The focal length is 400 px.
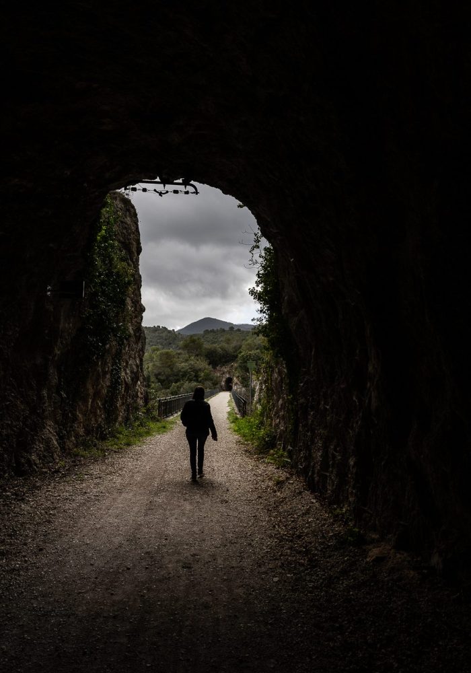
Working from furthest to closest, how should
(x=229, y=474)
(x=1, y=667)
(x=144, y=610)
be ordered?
(x=229, y=474), (x=144, y=610), (x=1, y=667)

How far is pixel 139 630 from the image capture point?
3.11 m

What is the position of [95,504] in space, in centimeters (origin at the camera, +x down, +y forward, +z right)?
(272, 646, -227)

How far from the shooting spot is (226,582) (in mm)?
4016

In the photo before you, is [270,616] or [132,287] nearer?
[270,616]

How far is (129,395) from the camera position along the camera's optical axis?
15938 mm

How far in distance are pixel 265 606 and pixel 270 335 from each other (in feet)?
23.4

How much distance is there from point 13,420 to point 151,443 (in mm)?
5983

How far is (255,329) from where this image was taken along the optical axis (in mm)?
11250

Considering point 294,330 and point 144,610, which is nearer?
point 144,610

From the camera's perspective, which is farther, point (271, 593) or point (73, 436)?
point (73, 436)

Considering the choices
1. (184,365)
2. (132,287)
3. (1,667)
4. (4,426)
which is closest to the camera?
(1,667)

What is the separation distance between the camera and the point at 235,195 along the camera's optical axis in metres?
8.72

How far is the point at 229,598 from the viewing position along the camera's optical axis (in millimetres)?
3684

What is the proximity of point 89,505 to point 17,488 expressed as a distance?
58.3 inches

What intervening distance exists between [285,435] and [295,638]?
7014mm

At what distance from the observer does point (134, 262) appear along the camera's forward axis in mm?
17312

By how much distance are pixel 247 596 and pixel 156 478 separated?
198 inches

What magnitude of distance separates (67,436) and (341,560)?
768cm

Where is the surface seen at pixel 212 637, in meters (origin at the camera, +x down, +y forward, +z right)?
(2.31, 3.06, -0.17)

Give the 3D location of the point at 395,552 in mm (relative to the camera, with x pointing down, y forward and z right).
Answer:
(2338, 4305, 1727)

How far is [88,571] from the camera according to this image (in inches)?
162

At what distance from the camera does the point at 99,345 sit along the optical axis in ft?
38.0
